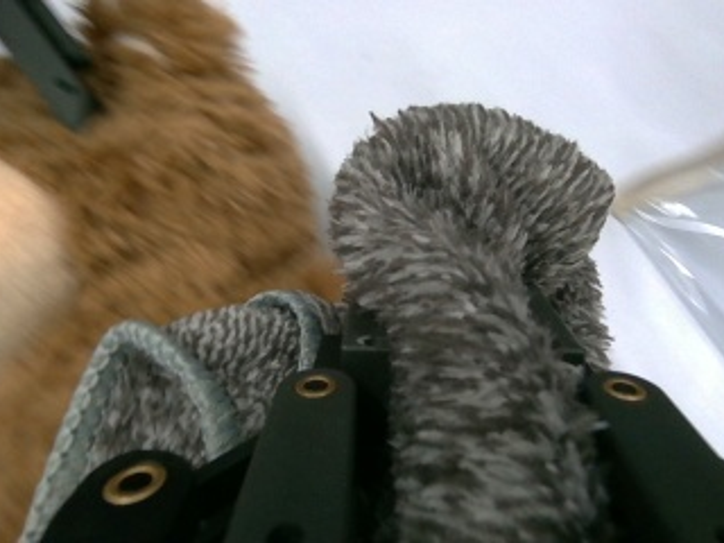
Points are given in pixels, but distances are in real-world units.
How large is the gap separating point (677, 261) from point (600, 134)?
0.080 meters

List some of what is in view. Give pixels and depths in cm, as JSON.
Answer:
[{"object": "slipper", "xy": [464, 295], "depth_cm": 7.4}]

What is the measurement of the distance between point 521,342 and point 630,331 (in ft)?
0.524

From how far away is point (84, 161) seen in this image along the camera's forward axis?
13.3 centimetres

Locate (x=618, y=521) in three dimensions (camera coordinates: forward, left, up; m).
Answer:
(0.056, -0.031, -0.030)

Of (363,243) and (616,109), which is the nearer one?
(363,243)

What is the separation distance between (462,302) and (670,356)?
0.166 m

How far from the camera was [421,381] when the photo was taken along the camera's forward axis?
6.8 cm

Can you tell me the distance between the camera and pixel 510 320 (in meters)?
0.072

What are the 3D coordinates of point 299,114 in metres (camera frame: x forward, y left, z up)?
(0.271, 0.033, 0.086)

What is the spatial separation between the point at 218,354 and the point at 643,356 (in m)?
0.174

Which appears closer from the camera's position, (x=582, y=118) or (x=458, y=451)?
(x=458, y=451)

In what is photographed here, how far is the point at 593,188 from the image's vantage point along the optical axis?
0.094m

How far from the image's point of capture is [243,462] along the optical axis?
7.0cm

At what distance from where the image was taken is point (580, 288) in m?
0.107

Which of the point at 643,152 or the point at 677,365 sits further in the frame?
the point at 643,152

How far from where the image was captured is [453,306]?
0.073 meters

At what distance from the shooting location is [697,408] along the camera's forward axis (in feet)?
0.599
